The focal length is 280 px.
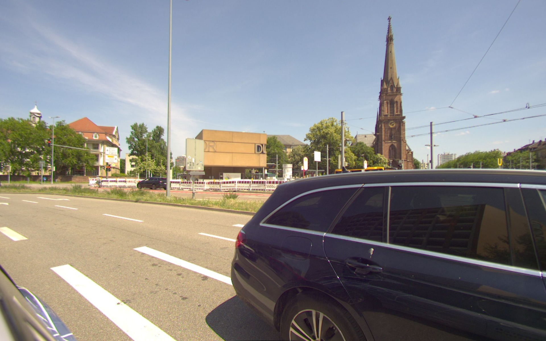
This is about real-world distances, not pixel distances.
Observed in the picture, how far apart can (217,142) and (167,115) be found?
2201 centimetres

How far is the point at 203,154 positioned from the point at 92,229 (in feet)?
25.7

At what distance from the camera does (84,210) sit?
12.9 metres

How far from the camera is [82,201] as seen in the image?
17933 mm

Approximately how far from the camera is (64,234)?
7.25 meters

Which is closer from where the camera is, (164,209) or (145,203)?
(164,209)

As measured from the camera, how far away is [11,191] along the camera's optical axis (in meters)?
27.4

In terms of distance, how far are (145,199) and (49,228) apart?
22.8 feet

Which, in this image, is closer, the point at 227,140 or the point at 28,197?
the point at 28,197

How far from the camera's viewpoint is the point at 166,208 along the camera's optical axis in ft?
42.3

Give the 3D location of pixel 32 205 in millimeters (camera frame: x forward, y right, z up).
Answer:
(15384, -12828, -1907)

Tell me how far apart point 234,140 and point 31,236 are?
107 ft

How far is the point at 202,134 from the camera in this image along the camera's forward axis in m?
37.5

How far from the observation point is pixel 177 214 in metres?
10.8

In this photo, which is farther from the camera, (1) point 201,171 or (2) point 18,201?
(2) point 18,201

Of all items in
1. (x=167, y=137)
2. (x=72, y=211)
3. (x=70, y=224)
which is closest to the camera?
(x=70, y=224)

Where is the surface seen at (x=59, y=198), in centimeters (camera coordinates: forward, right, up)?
(2027, -1491, -202)

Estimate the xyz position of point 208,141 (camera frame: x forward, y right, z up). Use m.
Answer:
(37.76, -8.10, 3.68)

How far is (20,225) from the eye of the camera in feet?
28.6

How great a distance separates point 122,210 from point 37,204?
7.85m

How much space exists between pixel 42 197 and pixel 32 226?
1726cm

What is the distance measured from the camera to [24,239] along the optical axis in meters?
6.79

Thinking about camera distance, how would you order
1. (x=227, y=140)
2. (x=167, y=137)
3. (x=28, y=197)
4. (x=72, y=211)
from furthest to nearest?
(x=227, y=140) > (x=28, y=197) > (x=167, y=137) > (x=72, y=211)
